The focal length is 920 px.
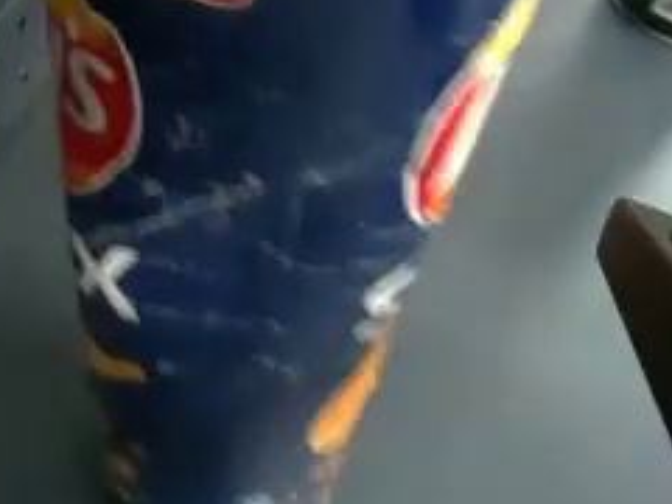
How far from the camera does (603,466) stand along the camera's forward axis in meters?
0.283

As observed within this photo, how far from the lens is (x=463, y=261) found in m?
0.329

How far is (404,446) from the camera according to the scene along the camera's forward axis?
0.278 m

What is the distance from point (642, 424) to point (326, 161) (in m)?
0.201

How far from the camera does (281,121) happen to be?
122 millimetres

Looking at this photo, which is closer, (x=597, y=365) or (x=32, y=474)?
(x=32, y=474)

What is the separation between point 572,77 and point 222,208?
0.982ft

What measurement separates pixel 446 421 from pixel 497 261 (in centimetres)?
6.9

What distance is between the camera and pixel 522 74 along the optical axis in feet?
1.324

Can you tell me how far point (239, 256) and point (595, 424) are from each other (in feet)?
0.599

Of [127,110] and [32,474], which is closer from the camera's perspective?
[127,110]

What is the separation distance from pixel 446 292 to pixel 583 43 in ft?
0.528

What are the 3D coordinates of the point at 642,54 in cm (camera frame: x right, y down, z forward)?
(12.8, -8.4, 42.0)

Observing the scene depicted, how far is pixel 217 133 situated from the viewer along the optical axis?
12.5 centimetres

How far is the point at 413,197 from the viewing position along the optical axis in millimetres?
142

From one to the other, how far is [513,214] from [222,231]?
22.3 cm

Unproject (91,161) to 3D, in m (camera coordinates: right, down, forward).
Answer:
(-0.037, -0.014, 0.137)

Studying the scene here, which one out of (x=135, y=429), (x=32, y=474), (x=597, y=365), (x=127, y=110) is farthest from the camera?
(x=597, y=365)

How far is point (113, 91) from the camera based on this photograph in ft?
0.409

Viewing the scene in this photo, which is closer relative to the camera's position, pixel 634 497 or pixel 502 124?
pixel 634 497

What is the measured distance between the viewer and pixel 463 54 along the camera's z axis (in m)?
0.123

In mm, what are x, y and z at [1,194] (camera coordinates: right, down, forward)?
(-121, -21, 320)

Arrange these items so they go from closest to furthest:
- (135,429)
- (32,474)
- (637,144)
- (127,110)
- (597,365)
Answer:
(127,110) → (135,429) → (32,474) → (597,365) → (637,144)
